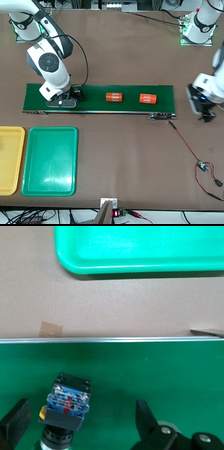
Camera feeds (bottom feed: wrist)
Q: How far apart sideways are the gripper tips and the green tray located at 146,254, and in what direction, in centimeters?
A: 7.5 centimeters right.
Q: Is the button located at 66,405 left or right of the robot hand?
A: Left.
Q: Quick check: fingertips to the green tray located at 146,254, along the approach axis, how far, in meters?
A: Around 0.079 meters.
